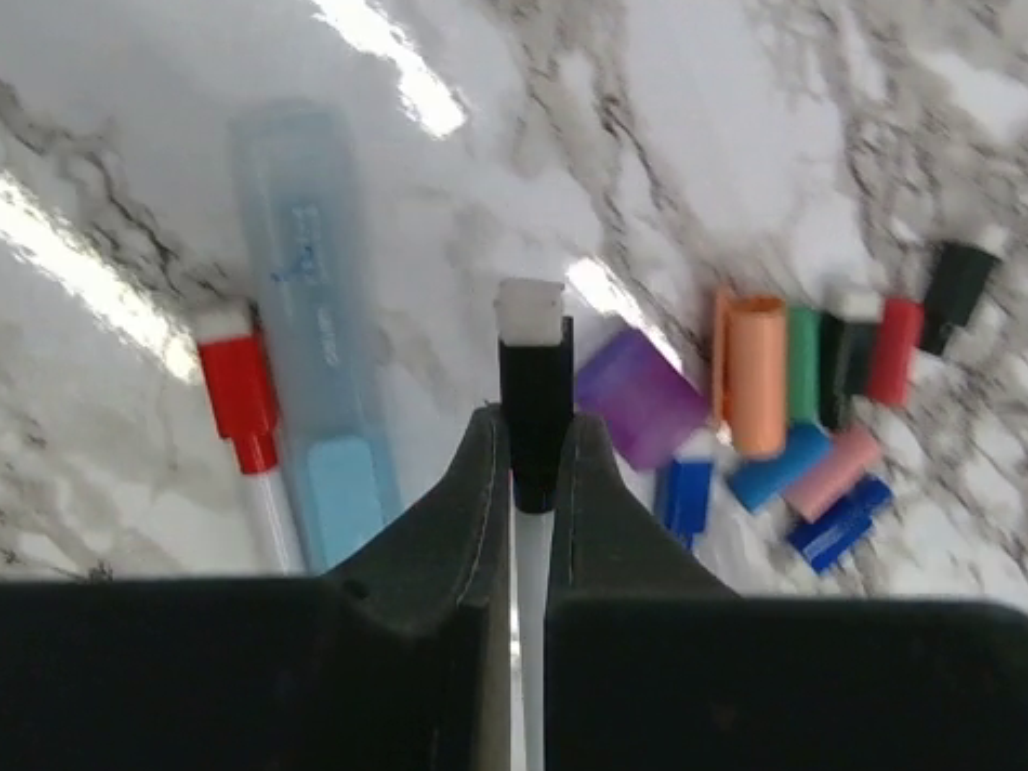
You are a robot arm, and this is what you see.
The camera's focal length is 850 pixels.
> What's the red cap at pixel <234, 358>'s width?
Side to side, the width of the red cap at pixel <234, 358> is about 1.3 cm.
> Roughly how long would you say the red cap at pixel <234, 358> is?
Based on the photo, the length of the red cap at pixel <234, 358> is estimated at 3.9 cm.
> Distance of the red cap at pixel <234, 358> from the lens?
Seen from the camera, the red cap at pixel <234, 358> lies at a depth of 18.8 cm.
> Please compute the straight-line distance between the pen at pixel <531, 325> and the purple cap at pixel <648, 403>.
The pen at pixel <531, 325> and the purple cap at pixel <648, 403> are 9.1 cm apart.
